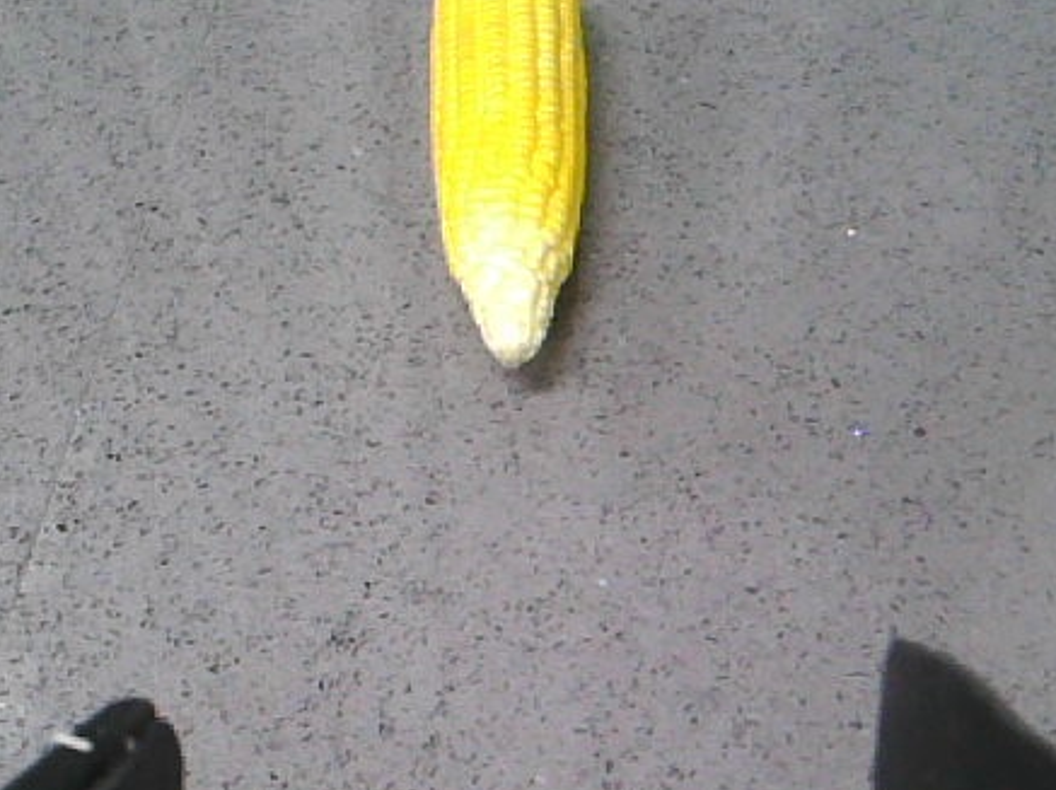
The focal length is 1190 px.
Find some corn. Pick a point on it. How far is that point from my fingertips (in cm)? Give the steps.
Where the fingertips would meet: pixel (544, 776), depth ≈ 11.7 cm
Corn: pixel (508, 54), depth ≈ 36.2 cm
Forward = object depth - fingertip depth = 36.2 - 11.7 = 24.5 cm
Right of the fingertips ≈ -0.5 cm
Down from the fingertips ≈ -15.2 cm
Distance = √(forward² + right² + down²) = √(24.5² + (-0.5)² + (-15.2)²) = 28.8 cm
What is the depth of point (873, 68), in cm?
43.2
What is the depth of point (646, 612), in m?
0.300
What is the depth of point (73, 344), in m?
0.353
